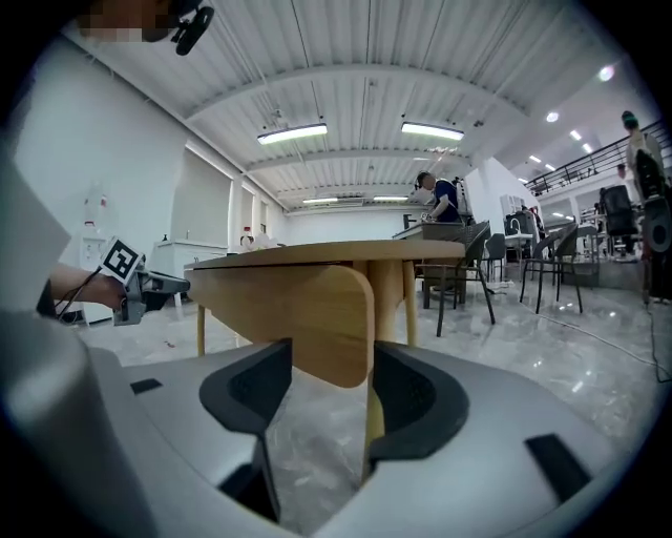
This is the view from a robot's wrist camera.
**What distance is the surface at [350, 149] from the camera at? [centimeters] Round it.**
Roughly 300 centimeters

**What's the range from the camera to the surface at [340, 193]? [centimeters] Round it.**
Roughly 502 centimeters

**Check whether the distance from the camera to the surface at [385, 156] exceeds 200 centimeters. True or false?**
True

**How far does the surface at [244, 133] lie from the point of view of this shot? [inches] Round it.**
Roughly 89 inches

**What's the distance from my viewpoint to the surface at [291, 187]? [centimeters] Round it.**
Roughly 471 centimeters

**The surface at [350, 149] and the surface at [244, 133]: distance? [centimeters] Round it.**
Roughly 218 centimeters

